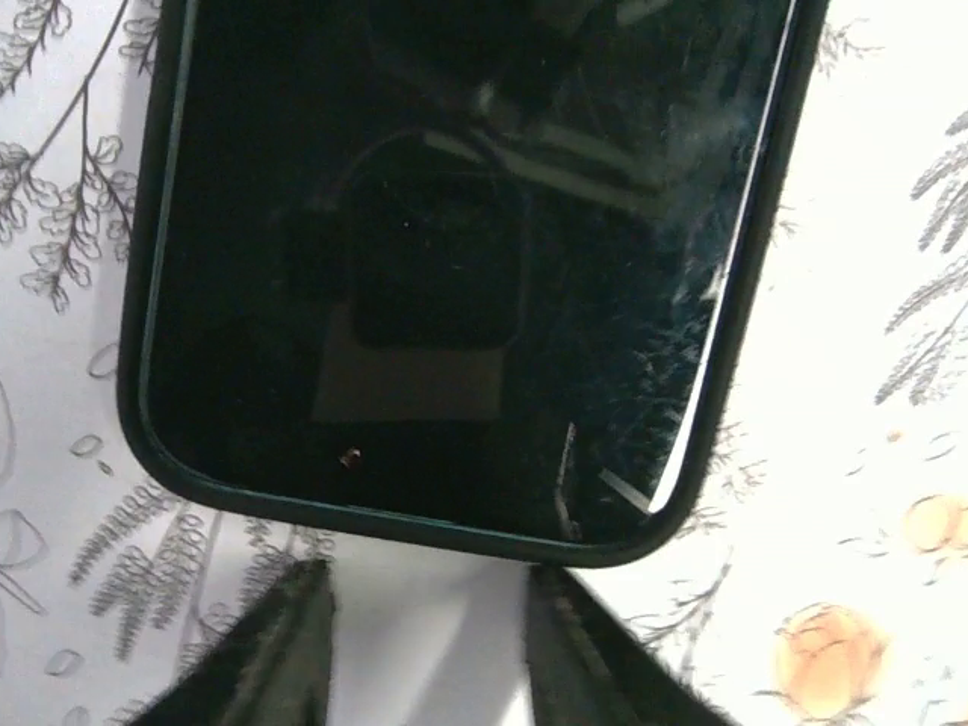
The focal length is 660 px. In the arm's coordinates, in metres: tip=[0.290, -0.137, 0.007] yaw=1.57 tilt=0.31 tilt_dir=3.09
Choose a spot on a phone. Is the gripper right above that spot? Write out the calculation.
Phone: at (463, 180)
Going straight down, the gripper lands at: (427, 591)
Offset right in the image ≈ 0.005 m
Offset up in the image ≈ 0.057 m
Image right, in the arm's axes = (cos(yaw), sin(yaw)) = (cos(1.57), sin(1.57)) = (0.001, 1.000)
Image up, in the arm's axes = (-sin(yaw), cos(yaw)) = (-1.000, 0.001)
Move = offset right × image right + offset up × image up = 0.005 × (0.001, 1.000) + 0.057 × (-1.000, 0.001) = (-0.057, 0.005) m
New position = tip + move = (0.290, -0.137) + (-0.057, 0.005) = (0.233, -0.132) m
Length of the move = √((-0.057)² + 0.005²) = 0.057 m
Lined up (within 0.02 m)? 0.057 ≥ 0.02, so no
